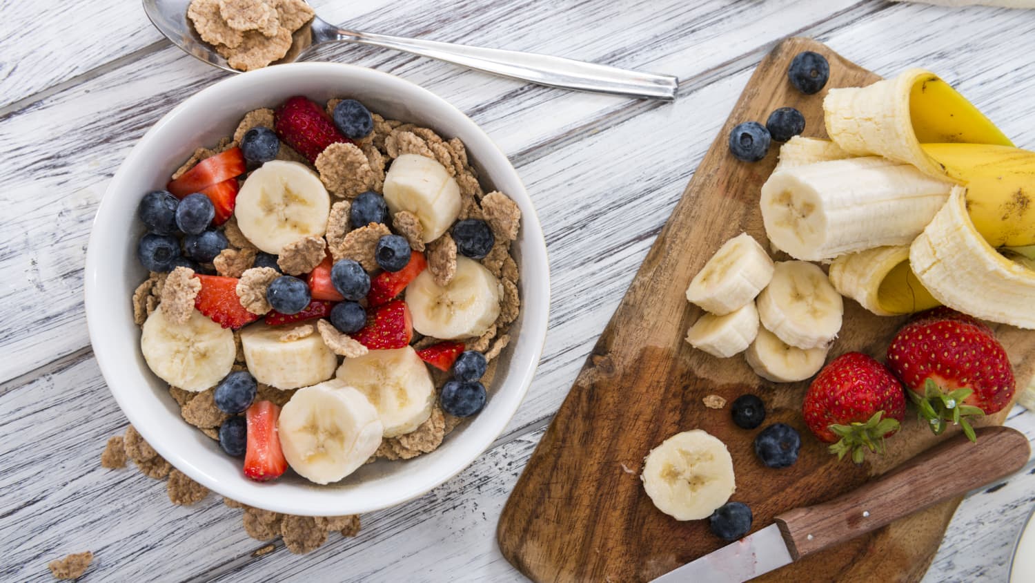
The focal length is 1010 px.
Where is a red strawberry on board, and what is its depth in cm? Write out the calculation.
Location: (854, 405)
Endpoints: (842, 456), (864, 354)
Apparent size = √((864 - 842)² + (456 - 354)²) = 104 px
Real size ≈ 3.7 cm
Distance from the camera = focal length × real size / apparent size = 1010 × 3.7 / 104 = 35.9 cm
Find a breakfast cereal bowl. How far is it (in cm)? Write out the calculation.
Location: (128, 275)
Endpoints: (122, 166), (498, 433)
Apparent size = √((498 - 122)² + (433 - 166)²) = 461 px
Real size ≈ 14.8 cm
Distance from the camera = focal length × real size / apparent size = 1010 × 14.8 / 461 = 32.4 cm
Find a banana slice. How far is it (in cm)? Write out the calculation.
Location: (328, 431)
Endpoints: (283, 456), (372, 406)
Apparent size = √((372 - 283)² + (456 - 406)²) = 102 px
Real size ≈ 3.3 cm
Distance from the camera = focal length × real size / apparent size = 1010 × 3.3 / 102 = 32.7 cm
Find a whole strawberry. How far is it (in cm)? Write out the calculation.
Location: (951, 369)
Endpoints: (898, 331), (1005, 406)
Apparent size = √((1005 - 898)² + (406 - 331)²) = 131 px
Real size ≈ 4.6 cm
Distance from the camera = focal length × real size / apparent size = 1010 × 4.6 / 131 = 35.5 cm
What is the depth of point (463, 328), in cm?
33.0
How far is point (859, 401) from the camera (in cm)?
35.1
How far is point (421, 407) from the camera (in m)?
0.332
